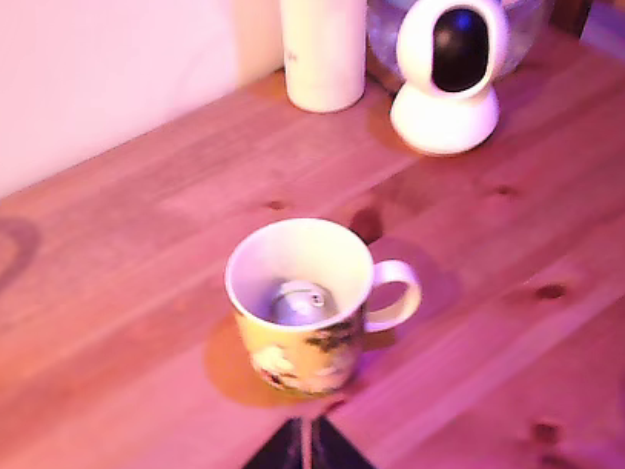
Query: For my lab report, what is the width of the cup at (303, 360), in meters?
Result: 0.09m.
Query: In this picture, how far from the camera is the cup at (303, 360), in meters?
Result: 0.38m.
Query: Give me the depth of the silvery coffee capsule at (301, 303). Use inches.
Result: 17in.
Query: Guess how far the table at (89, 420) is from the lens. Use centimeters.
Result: 42cm.
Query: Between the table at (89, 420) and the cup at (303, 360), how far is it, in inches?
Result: 5in.
